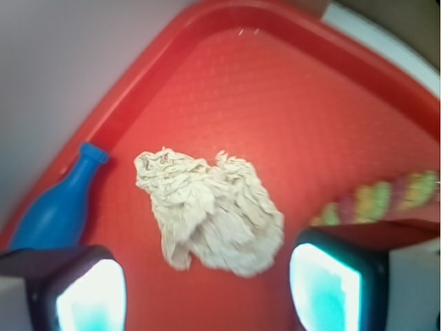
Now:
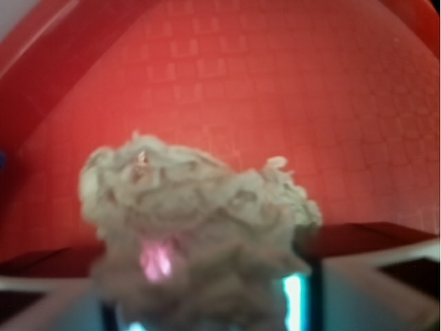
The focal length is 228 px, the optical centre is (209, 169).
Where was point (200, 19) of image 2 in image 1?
[194, 81]
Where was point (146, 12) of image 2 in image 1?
[167, 80]
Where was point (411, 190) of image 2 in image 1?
[312, 159]
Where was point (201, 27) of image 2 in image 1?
[195, 85]
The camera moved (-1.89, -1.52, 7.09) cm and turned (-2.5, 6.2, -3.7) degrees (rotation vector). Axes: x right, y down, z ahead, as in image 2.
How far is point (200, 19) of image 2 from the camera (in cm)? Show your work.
Match in image 1: (194, 81)
Lens distortion: too large to triangulate
Depth ≈ 7.3 cm
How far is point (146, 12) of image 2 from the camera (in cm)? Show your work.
Match in image 1: (167, 80)
Lens distortion: too large to triangulate
Depth ≈ 7.2 cm
